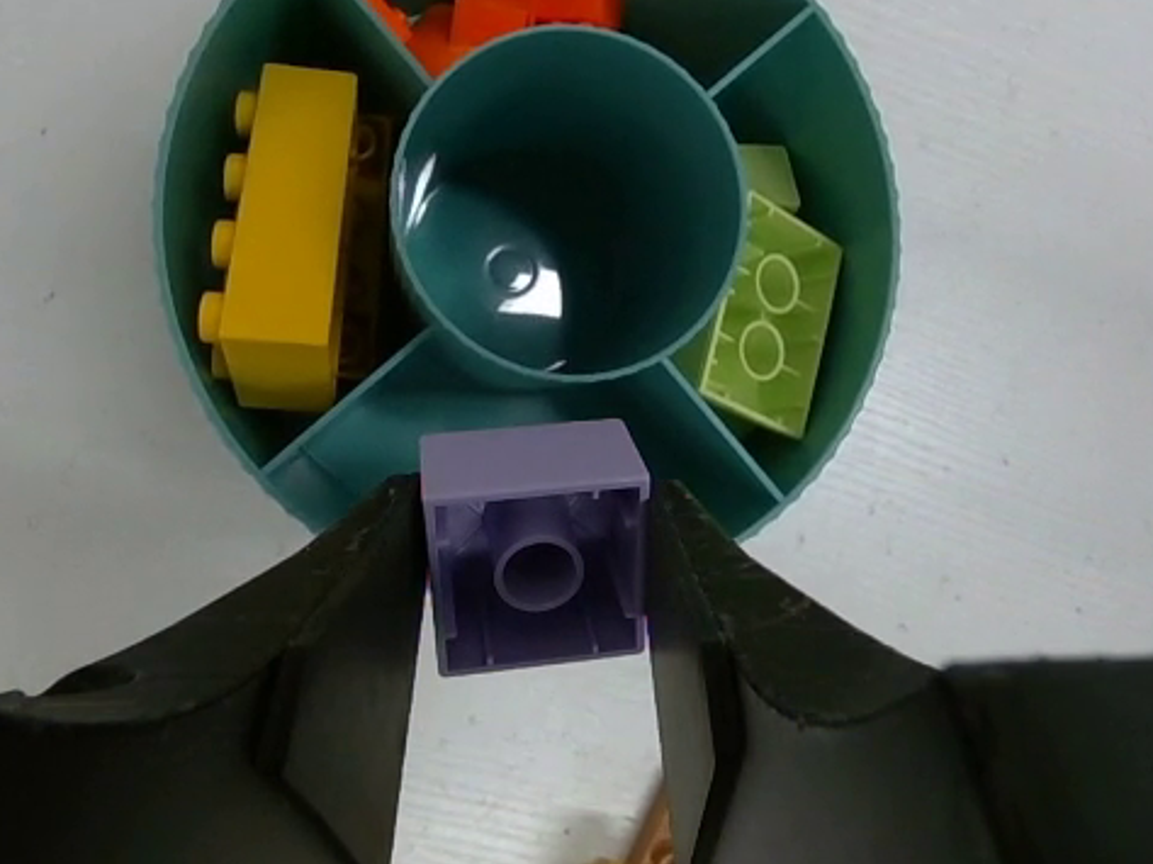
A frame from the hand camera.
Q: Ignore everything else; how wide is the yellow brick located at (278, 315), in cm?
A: approximately 2.3 cm
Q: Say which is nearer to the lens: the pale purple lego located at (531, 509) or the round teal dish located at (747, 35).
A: the pale purple lego
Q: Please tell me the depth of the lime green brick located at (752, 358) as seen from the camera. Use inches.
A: approximately 8.1 in
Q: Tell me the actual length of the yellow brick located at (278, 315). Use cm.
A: approximately 7.0 cm
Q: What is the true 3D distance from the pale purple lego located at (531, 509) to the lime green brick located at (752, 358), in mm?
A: approximately 83 mm
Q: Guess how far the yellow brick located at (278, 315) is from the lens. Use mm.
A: approximately 173 mm
